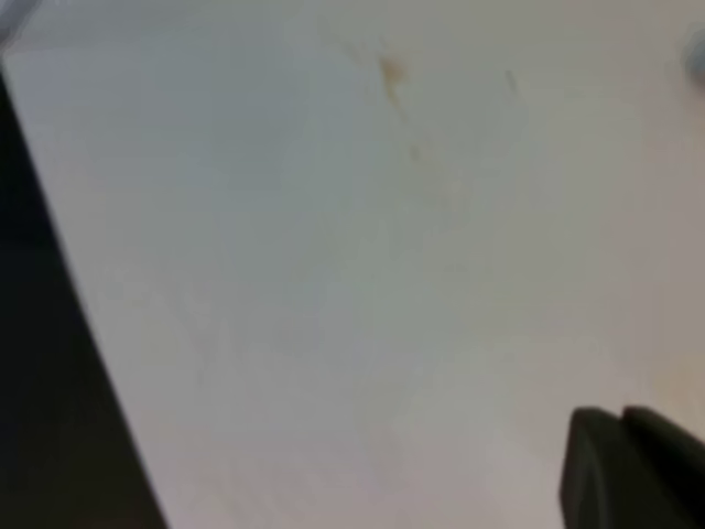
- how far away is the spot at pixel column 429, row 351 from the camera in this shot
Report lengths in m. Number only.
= 0.307
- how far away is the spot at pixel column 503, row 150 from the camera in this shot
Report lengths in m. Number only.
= 0.315
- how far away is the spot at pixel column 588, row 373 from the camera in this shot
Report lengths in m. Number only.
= 0.306
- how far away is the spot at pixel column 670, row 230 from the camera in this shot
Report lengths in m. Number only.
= 0.310
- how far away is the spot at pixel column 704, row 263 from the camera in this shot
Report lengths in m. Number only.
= 0.308
